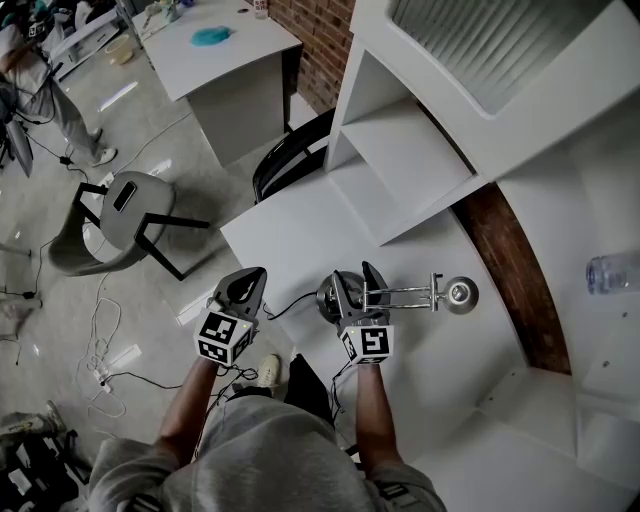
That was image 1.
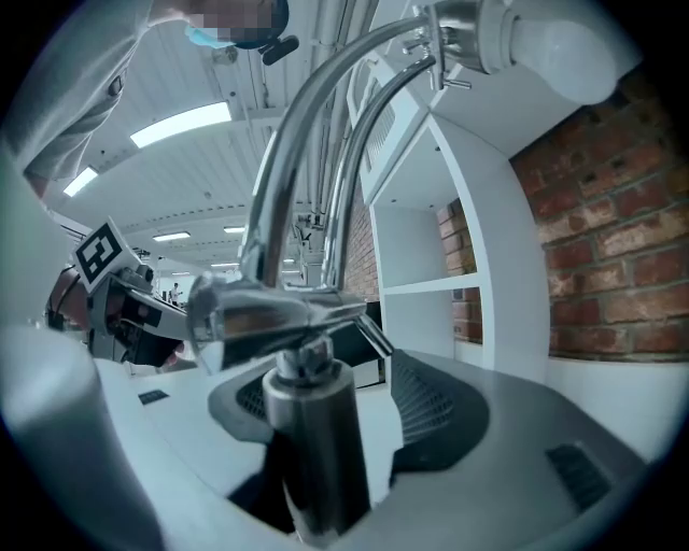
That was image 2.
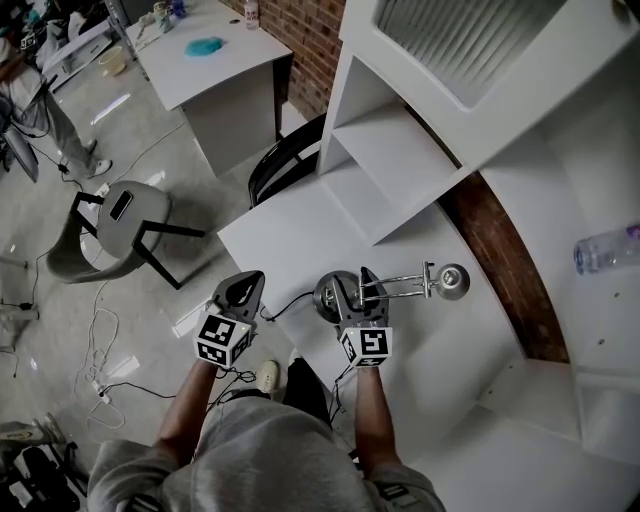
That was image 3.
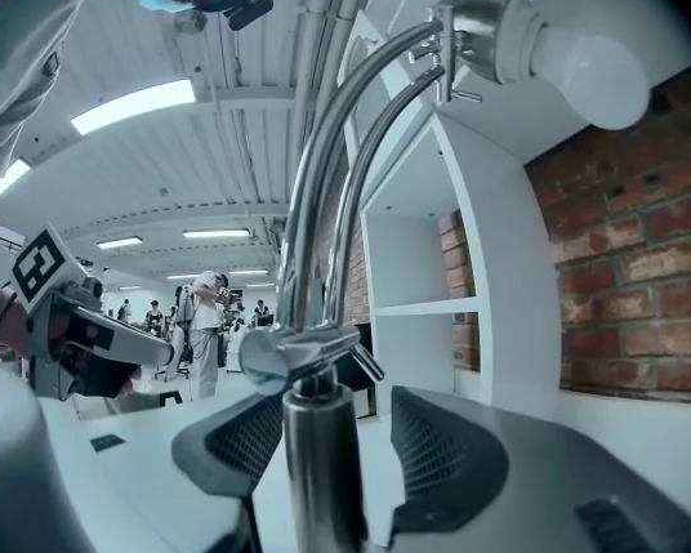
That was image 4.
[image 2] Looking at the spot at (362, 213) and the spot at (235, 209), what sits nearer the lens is the spot at (362, 213).
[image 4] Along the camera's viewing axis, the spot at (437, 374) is 0.42m out.
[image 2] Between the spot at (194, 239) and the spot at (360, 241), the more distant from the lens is the spot at (194, 239).
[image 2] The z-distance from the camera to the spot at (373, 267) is 1.25m.
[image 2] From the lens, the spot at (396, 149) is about 0.25m away.
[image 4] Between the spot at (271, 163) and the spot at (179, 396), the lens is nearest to the spot at (179, 396).
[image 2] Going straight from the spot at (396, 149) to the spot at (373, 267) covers 1.02m.
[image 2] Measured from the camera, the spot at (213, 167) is 1.72m away.
